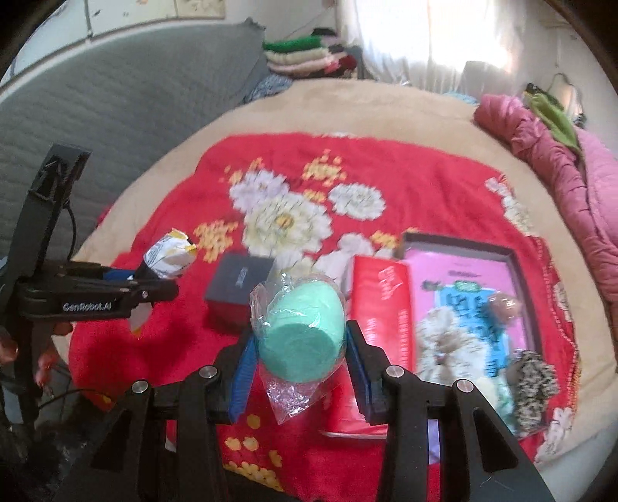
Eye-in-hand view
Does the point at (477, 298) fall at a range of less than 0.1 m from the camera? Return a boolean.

false

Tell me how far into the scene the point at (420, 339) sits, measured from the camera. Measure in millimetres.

approx. 214 mm

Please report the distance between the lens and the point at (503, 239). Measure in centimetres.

approx. 33.6 cm

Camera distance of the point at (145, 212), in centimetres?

approx. 48.1 cm

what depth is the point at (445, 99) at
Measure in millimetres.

approx. 1030 mm

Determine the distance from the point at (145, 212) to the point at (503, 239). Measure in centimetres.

approx. 78.4 cm

